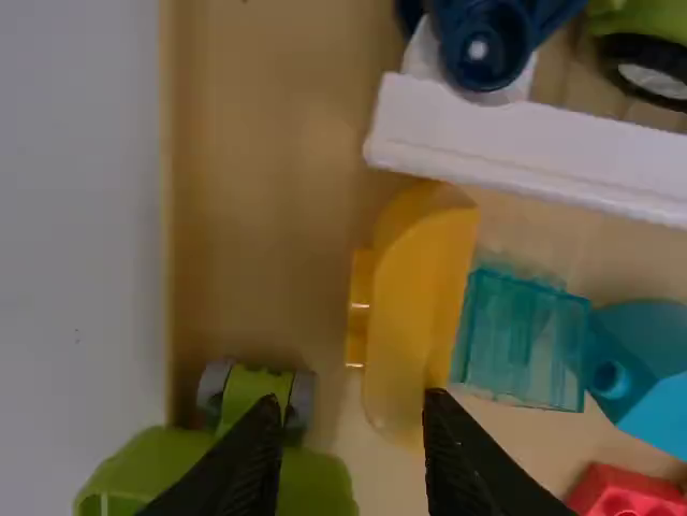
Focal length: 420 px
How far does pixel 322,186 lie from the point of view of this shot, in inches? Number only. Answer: 4.5
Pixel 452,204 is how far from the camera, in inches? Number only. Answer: 3.4
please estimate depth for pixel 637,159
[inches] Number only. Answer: 2.8
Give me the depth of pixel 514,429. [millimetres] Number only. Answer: 145
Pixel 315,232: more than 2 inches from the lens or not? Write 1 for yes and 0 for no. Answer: 1
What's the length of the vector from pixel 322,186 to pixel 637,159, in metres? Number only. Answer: 0.072
